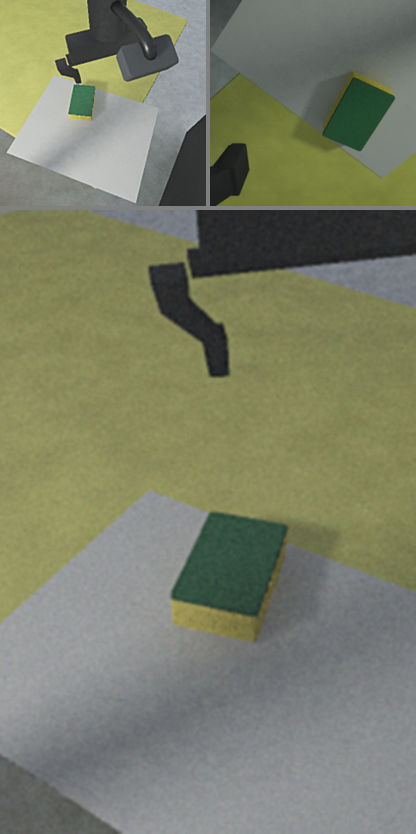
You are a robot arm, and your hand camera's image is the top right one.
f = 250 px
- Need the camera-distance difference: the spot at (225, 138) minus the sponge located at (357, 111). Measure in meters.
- 0.081 metres, approximately.
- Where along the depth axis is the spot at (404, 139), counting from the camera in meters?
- Close to 0.418 metres.
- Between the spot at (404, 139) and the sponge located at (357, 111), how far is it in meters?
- roughly 0.115 metres
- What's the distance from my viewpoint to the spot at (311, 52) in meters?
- Roughly 0.369 metres.
